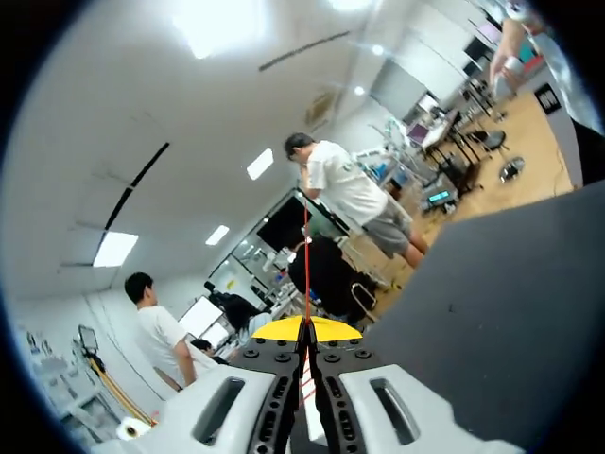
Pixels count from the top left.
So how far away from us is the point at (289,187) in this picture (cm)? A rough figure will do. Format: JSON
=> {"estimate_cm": 542}
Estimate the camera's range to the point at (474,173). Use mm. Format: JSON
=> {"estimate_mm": 1795}
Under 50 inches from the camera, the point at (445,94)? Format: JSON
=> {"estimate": false}
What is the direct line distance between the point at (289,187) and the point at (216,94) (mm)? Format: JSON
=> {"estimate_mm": 3966}
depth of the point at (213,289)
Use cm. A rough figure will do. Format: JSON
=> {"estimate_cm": 318}
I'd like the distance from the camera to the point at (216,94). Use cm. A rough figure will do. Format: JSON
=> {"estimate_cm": 148}
